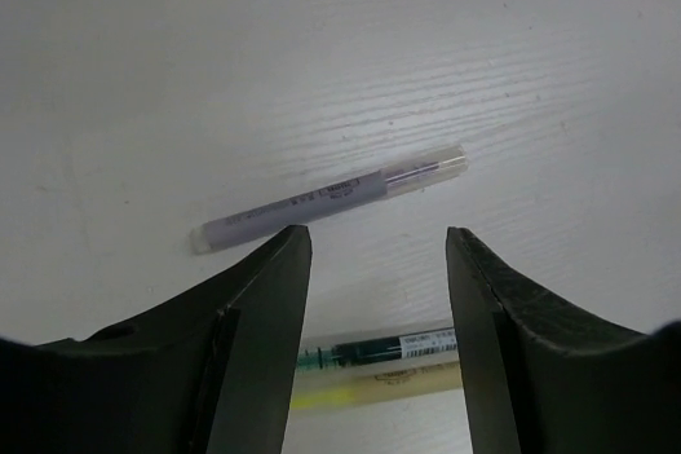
**what's the side-to-side gap from the fingers to the yellow highlighter
I need it in cm.**
right 2.3

**How far apart sideways are the gripper tips and the pen at (428, 168), and in what direction in cm?**
right 2.1

**If the gripper moves 10 cm in the direction it points, is it still short of the pen at (428, 168), or not?**
no

